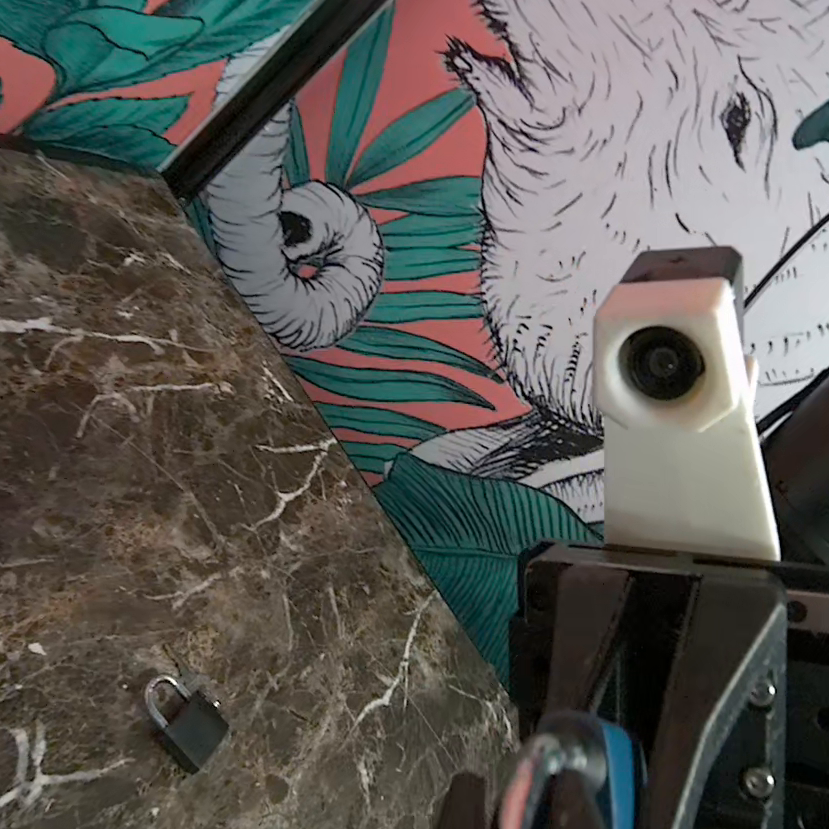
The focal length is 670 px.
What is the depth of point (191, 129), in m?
0.699
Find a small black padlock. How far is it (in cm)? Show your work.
Location: (195, 729)
Edge pixels: (148, 683), (215, 750)
Span in the image = sqrt((215 - 148)^2 + (750 - 683)^2) = 95 px
Physical span ≈ 5.1 cm
Depth = focal length * physical span / span in the image = 670 * 5.1 / 95 = 36.0 cm
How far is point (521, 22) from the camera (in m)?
0.648
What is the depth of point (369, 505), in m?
0.664
